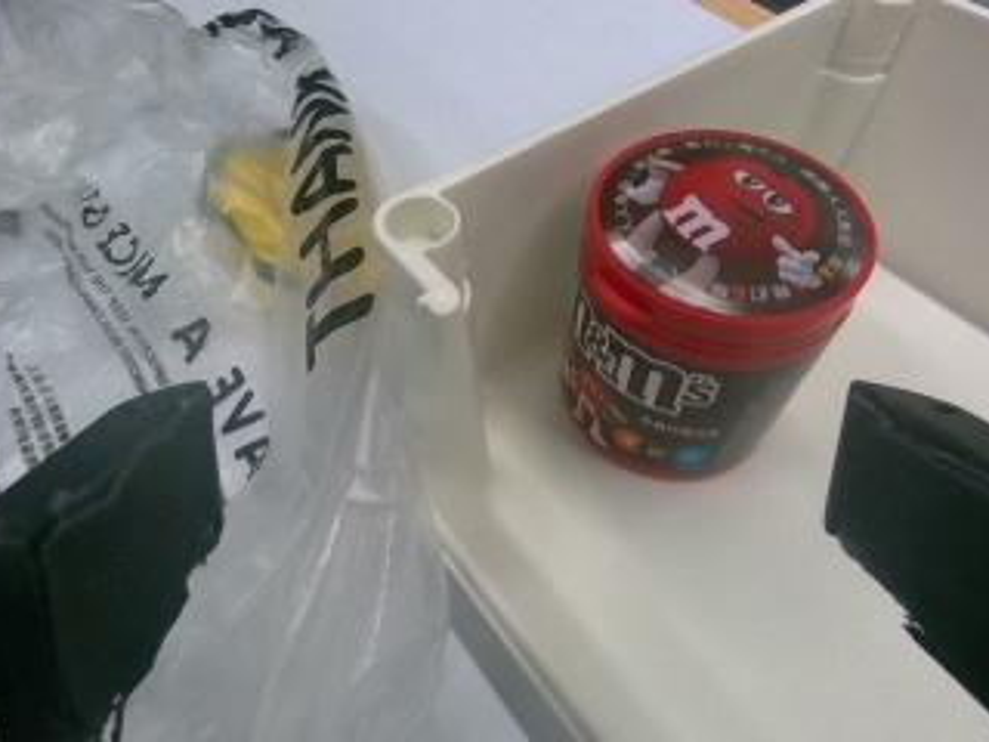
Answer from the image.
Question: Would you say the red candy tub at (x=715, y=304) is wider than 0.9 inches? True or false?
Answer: True.

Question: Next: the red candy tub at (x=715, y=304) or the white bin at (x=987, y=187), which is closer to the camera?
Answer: red candy tub

